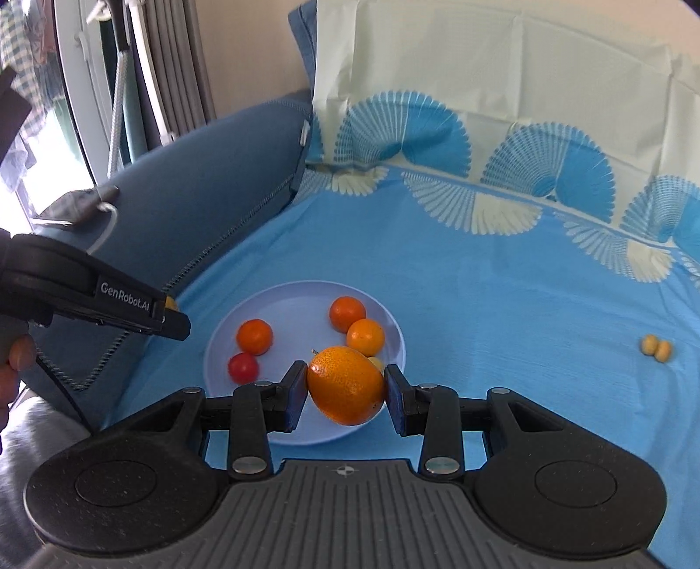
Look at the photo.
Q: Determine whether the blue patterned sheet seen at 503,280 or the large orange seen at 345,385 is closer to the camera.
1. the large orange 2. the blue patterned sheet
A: 1.
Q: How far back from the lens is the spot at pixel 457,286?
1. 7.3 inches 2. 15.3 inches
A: 2.
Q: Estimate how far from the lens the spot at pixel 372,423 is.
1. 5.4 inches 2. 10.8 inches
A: 2.
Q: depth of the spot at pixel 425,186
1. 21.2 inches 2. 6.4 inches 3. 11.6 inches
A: 1.
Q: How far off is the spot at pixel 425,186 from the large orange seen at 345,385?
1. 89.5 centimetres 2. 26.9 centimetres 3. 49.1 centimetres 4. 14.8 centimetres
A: 3.
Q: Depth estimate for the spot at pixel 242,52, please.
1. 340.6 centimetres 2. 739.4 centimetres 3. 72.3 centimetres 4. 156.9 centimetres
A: 3.
